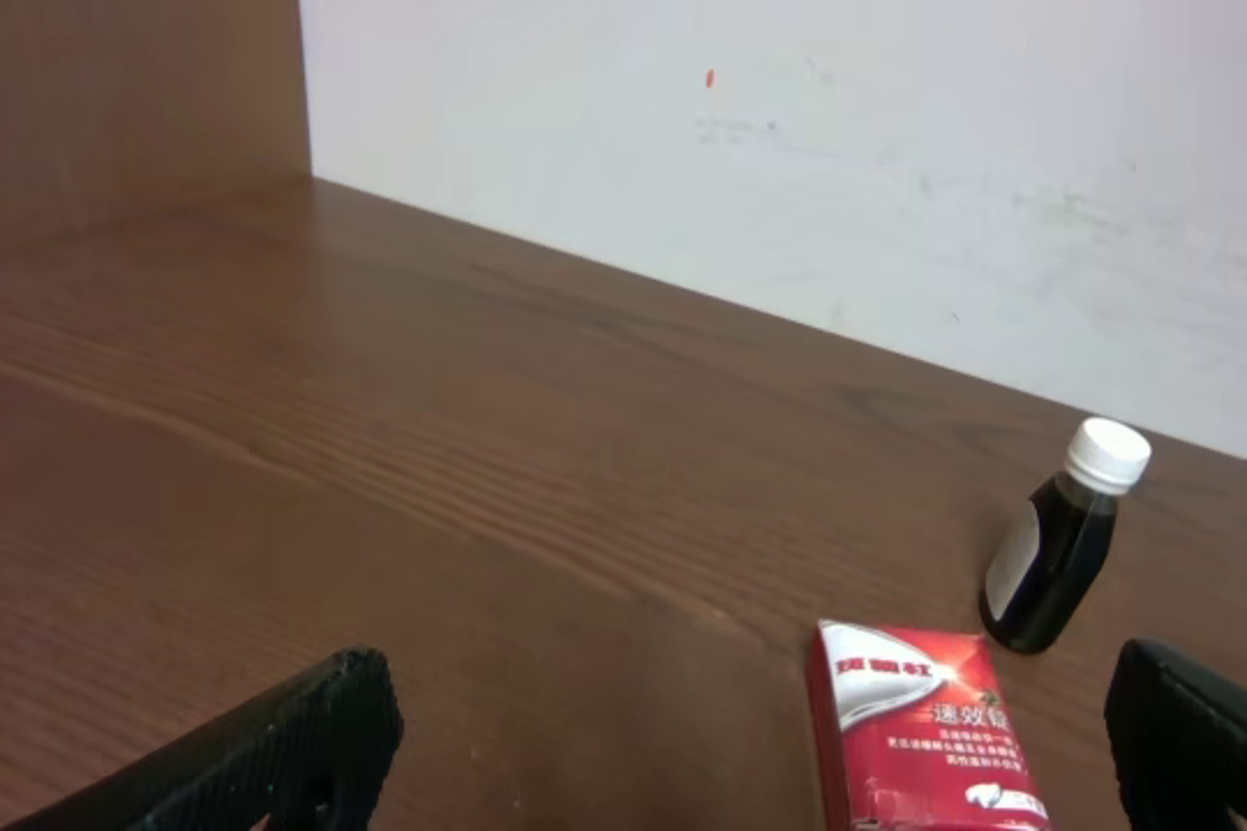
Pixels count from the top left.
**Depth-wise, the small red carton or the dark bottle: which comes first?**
the small red carton

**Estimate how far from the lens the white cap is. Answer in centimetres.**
30.8 centimeters

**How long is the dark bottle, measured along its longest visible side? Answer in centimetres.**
11.6 centimeters

